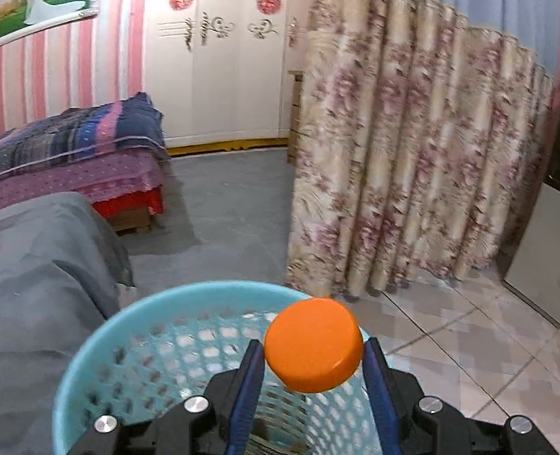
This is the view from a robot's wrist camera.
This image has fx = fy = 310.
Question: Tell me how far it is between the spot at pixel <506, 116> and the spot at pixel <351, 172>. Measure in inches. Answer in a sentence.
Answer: The spot at pixel <351, 172> lies at a distance from the spot at pixel <506, 116> of about 22.3 inches.

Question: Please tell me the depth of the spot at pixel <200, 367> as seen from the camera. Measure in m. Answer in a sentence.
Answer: The distance from the camera to the spot at pixel <200, 367> is 0.300 meters.

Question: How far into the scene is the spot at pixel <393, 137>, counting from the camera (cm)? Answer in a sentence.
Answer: Along the camera's viewing axis, the spot at pixel <393, 137> is 73.9 centimeters out.

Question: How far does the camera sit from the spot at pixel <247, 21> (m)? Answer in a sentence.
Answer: In this image, the depth of the spot at pixel <247, 21> is roughly 2.267 meters.

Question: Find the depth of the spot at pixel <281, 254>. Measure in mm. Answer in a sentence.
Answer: The z-distance from the camera to the spot at pixel <281, 254> is 1267 millimeters.

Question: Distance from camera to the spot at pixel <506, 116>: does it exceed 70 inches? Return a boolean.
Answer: False

